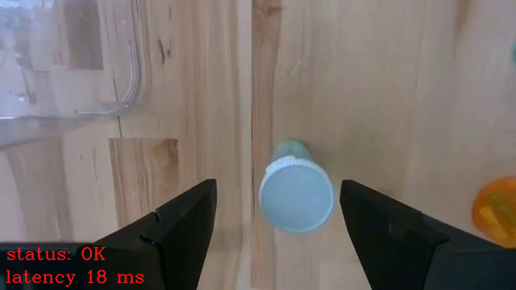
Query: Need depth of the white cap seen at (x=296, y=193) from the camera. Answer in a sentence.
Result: The camera is separated from the white cap seen at (x=296, y=193) by 10.1cm.
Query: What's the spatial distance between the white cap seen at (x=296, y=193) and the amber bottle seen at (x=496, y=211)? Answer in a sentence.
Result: The distance separating the white cap seen at (x=296, y=193) and the amber bottle seen at (x=496, y=211) is roughly 12.0cm.
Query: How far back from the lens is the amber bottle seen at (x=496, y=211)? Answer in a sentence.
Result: Looking through the camera, the amber bottle seen at (x=496, y=211) is about 13.8cm away.
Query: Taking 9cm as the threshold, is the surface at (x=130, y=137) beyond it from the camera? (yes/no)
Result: Yes
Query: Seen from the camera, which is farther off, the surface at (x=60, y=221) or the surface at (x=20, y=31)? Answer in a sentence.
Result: When the surface at (x=60, y=221) and the surface at (x=20, y=31) are compared by camera distance, the farther is the surface at (x=60, y=221).
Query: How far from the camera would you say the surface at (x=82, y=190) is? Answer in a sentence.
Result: The range from the camera to the surface at (x=82, y=190) is 16.5cm.
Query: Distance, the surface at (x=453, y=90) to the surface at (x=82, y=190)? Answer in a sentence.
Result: In the real scene, the surface at (x=453, y=90) and the surface at (x=82, y=190) are separated by 22.6cm, point to point.
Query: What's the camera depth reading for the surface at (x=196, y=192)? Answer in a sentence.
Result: The distance from the camera to the surface at (x=196, y=192) is 9.0cm.
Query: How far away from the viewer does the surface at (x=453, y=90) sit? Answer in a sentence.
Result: Seen from the camera, the surface at (x=453, y=90) lies at a depth of 13.8cm.
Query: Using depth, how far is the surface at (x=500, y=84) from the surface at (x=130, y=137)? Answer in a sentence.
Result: Taking depth into account, the surface at (x=500, y=84) and the surface at (x=130, y=137) are 20.7cm apart.
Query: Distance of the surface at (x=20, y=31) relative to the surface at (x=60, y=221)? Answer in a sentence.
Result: The 3D distance between the surface at (x=60, y=221) and the surface at (x=20, y=31) comes to 11.8cm.
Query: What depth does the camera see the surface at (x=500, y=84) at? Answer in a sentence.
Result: The surface at (x=500, y=84) appears at a camera distance of 13.6cm.
